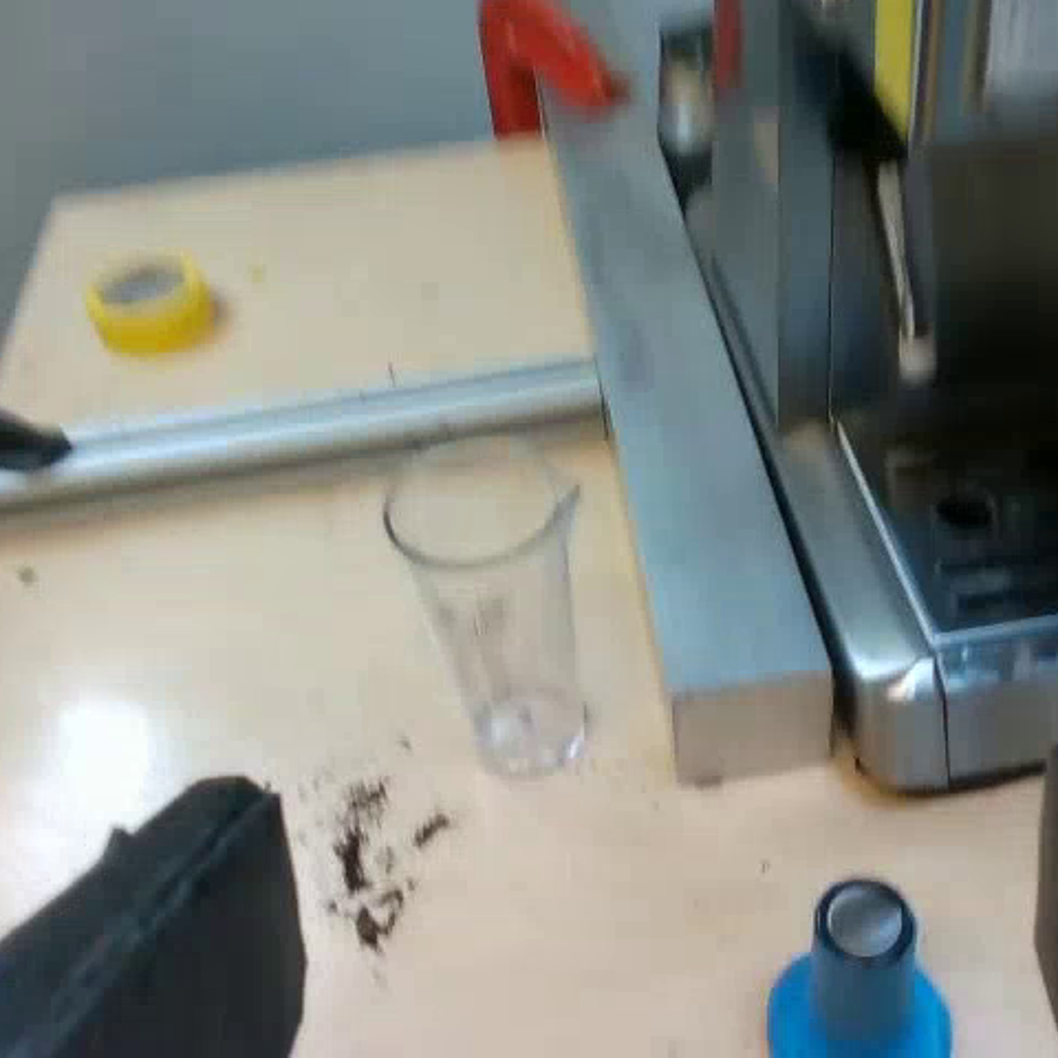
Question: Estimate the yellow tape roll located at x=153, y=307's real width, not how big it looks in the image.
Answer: 5.4 centimetres.

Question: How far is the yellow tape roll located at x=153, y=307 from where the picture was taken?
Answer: 63.0 centimetres.

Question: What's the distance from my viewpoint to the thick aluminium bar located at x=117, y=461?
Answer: 54.7 centimetres.

